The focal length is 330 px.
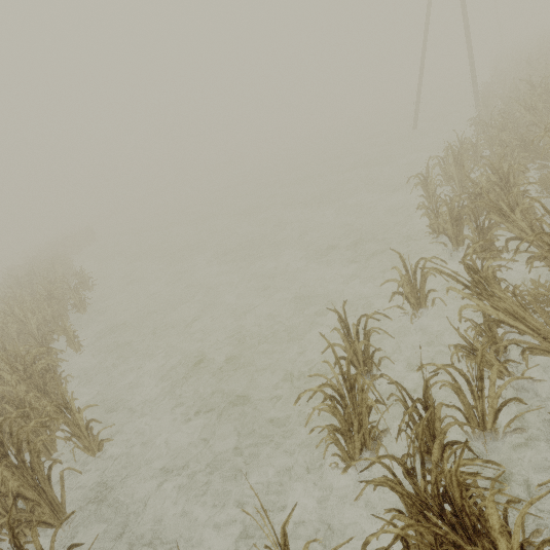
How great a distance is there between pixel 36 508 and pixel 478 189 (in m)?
9.29

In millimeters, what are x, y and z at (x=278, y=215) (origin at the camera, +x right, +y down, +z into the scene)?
(129, -3255, 18035)

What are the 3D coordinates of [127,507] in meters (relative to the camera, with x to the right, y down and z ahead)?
(-2.09, 3.29, 4.54)

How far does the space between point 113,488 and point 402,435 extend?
4.34 meters

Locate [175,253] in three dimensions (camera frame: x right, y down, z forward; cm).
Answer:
(-583, -125, 1890)

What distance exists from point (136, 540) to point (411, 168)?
17.4 metres

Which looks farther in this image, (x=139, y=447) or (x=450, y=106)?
(x=450, y=106)

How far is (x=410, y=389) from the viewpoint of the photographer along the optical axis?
5.03 meters

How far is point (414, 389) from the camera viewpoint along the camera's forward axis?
5005 millimetres

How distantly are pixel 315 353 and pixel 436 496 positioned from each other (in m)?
4.24

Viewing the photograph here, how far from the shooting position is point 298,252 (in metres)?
11.9

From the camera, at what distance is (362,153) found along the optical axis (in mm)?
25042

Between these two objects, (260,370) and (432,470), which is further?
(260,370)

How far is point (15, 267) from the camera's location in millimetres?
23792

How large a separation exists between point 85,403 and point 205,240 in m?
13.0

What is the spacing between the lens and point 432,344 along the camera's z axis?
568cm

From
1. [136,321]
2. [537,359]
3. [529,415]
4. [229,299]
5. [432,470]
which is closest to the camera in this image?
[432,470]

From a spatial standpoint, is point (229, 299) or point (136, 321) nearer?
point (229, 299)

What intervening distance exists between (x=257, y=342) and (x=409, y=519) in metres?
5.46

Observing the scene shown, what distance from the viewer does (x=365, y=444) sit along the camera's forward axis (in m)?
3.81

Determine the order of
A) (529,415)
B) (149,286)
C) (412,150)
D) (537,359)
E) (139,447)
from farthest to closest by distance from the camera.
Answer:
(412,150) → (149,286) → (139,447) → (537,359) → (529,415)

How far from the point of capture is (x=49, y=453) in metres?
5.59

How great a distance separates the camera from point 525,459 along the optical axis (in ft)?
12.0
